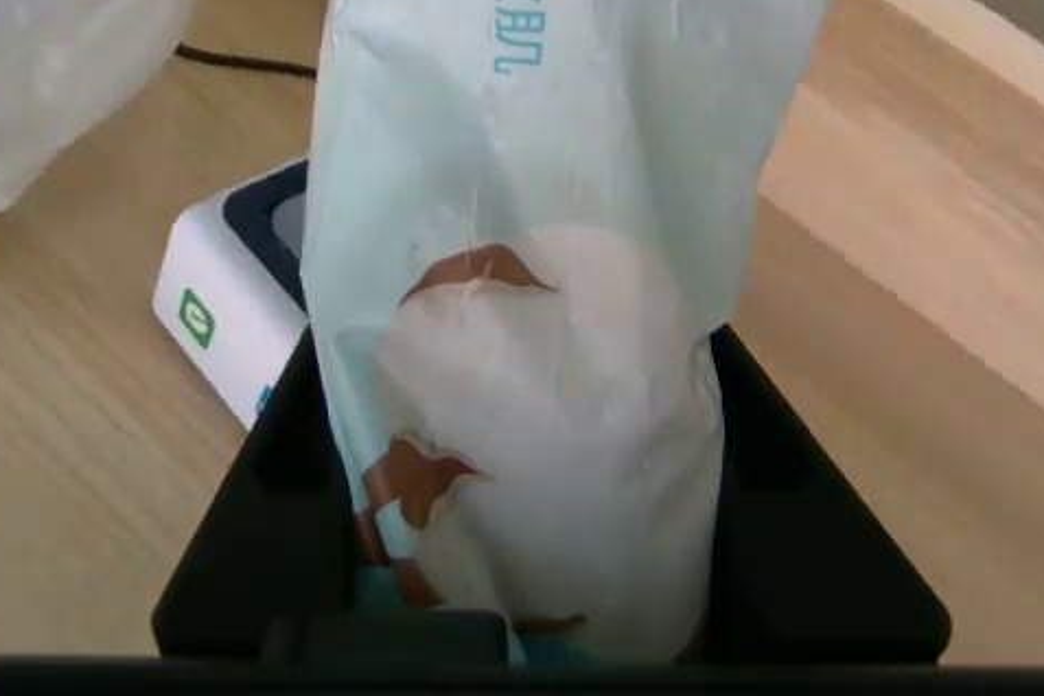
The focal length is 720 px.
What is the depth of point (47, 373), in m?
0.255
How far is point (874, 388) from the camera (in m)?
0.438
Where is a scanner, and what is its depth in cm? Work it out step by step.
Location: (233, 283)
Opposite edges: (229, 191), (229, 408)
Size in pixels = 408 - 191 = 217 px
Actual size ≈ 7.8 cm
Distance = focal length * actual size / size in pixels = 720 * 7.8 / 217 = 25.9 cm
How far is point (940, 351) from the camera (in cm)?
48.5
